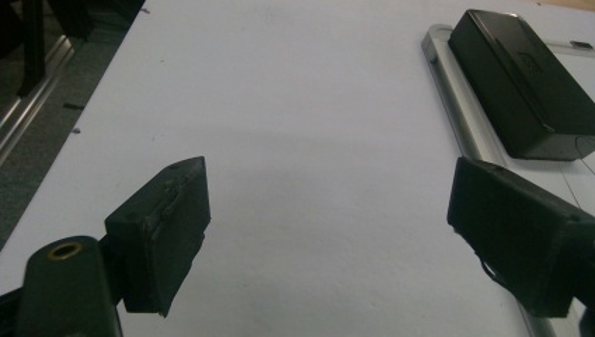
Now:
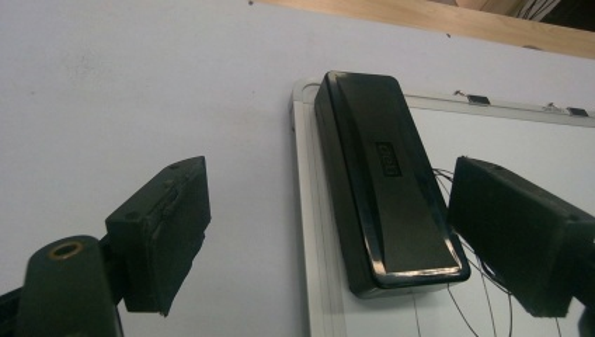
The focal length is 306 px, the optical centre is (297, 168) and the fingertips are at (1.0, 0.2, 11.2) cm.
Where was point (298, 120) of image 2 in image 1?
[439, 50]
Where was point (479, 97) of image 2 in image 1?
[583, 43]
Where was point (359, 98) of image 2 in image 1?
[498, 27]
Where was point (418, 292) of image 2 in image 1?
[563, 160]
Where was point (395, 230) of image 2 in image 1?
[552, 103]
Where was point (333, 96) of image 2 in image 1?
[476, 25]
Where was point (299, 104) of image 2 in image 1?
[437, 41]
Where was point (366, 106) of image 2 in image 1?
[504, 31]
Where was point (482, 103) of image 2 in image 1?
[584, 47]
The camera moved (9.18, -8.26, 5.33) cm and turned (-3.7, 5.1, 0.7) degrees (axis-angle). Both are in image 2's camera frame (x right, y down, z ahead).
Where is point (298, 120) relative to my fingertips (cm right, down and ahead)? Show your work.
Match in image 1: (439, 50)
Lens distortion: small
Without the rotation = (439, 50) rotated by (3.7, -5.1, -0.7) degrees = (409, 30)
Shift in x = 409 - 298 = 111 px
Pixels from centre = 409 - 297 = 112 px
Depth = (focal length * move right - pixels from centre * move ahead) / shift = (306 * 9.18 - 112 * 5.33) / 111 = (2809.08 - 596.96) / 111 = 2212.12 / 111 = 19.9 cm
Right of the camera = (x - centre x) * depth / focal length = (298 - 297) * 19.9 / 306 = 0.1 cm
Down from the camera = (y - centre y) * depth / focal length = (120 - 168) * 19.9 / 306 = -3.1 cm
Offset = (right, down, depth) - fingertips = (0.1, -3.1, 19.9) - (1.0, 0.2, 11.2) = (-0.9, -3.3, 8.7) cm
If I closed now, would that point be between the fingertips? no
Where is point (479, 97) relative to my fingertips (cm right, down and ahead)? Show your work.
Match in image 1: (583, 43)
Lens distortion: small
Without the rotation = (583, 43) rotated by (3.7, -5.1, -0.7) degrees = (541, 26)
Shift in y = 26 - 97 = -71 px
Pixels from centre = 26 - 168 = -142 px
Depth = (focal length * move down - pixels from centre * move ahead) / shift = (306 * (-8.26) - (-142) * 5.33) / (-71) = (-2527.56 - (-756.86)) / (-71) = -1770.7 / (-71) = 24.9 cm
Right of the camera ≈ 14.9 cm
Down from the camera ≈ -5.9 cm
Offset = (right, down, depth) - fingertips = (14.9, -5.9, 24.9) - (1.0, 0.2, 11.2) = (13.9, -6.1, 13.7) cm
If I closed now, would that point be between the fingertips? no
